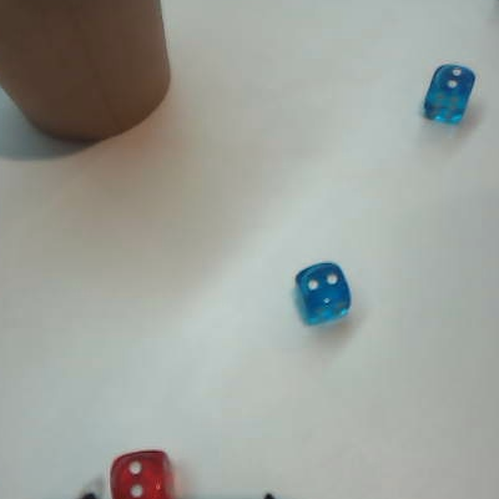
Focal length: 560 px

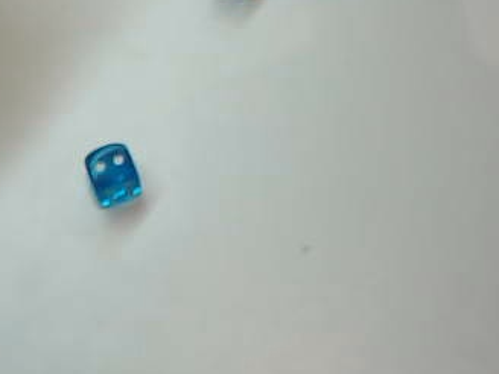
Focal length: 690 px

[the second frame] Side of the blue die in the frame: left.
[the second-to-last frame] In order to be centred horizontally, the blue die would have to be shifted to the left.
